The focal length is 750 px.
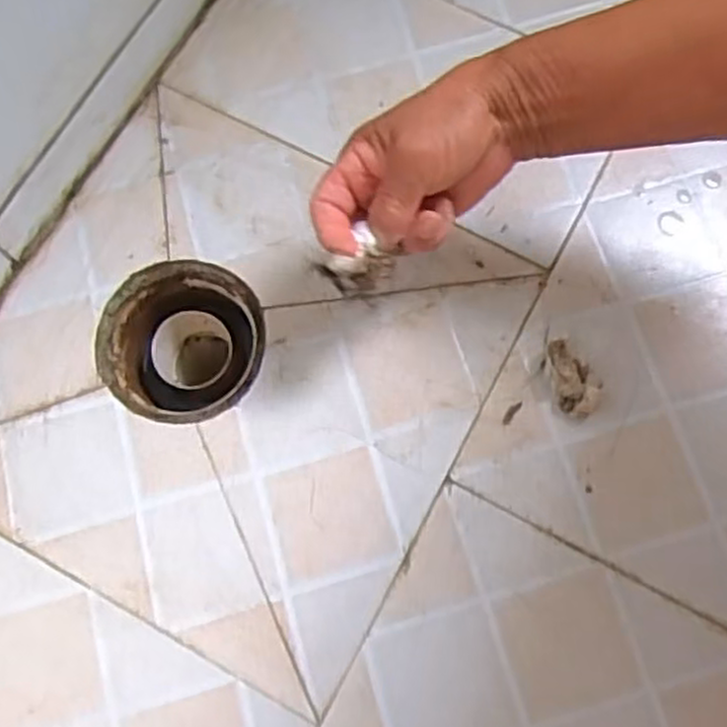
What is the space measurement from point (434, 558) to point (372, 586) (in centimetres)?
3.9

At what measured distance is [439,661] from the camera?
0.42m

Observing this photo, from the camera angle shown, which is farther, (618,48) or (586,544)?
(586,544)

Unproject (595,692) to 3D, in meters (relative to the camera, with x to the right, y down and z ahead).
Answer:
(0.127, 0.180, 0.414)

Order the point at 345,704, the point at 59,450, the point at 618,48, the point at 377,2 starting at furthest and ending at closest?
the point at 377,2, the point at 59,450, the point at 345,704, the point at 618,48

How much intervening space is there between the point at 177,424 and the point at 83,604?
11.4cm

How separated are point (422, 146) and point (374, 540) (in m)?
0.22

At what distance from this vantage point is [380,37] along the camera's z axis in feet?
1.77

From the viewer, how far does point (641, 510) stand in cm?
43.9

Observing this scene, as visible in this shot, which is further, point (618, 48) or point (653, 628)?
point (653, 628)

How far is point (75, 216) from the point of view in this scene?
0.51 m

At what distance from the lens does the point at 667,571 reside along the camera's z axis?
431 mm

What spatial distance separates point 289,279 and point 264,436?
0.10m

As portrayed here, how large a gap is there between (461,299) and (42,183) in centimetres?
27.9

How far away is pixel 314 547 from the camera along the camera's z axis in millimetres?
443

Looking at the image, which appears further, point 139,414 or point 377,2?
point 377,2

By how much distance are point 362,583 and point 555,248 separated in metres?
0.24

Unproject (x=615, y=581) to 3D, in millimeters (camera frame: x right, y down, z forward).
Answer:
(143, 124, 430)

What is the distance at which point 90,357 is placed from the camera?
48.4 cm

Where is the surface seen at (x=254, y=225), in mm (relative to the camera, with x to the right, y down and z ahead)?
(-73, -92, 503)

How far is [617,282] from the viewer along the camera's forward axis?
0.48 metres

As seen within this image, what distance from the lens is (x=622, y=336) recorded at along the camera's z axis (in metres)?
0.47

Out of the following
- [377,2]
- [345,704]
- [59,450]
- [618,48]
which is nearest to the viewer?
[618,48]
